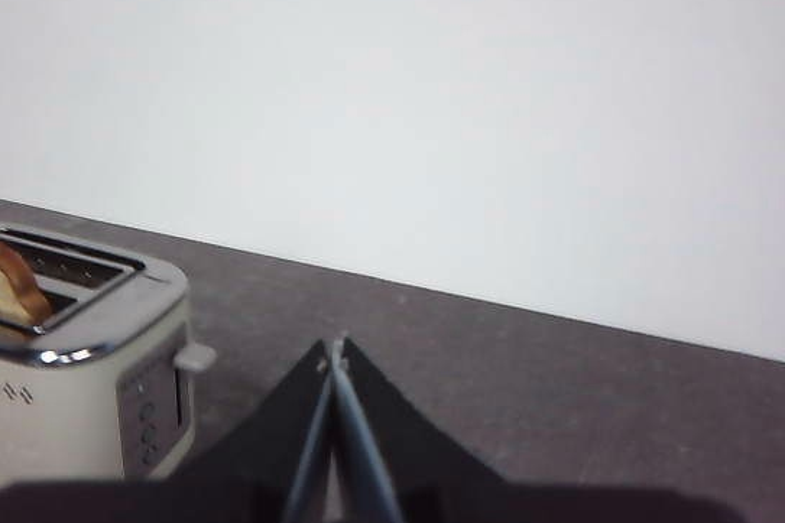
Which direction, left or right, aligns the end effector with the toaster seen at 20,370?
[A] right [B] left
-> B
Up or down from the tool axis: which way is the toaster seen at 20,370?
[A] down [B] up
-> A
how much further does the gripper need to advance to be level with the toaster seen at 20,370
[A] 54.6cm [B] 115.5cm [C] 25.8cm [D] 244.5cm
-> C
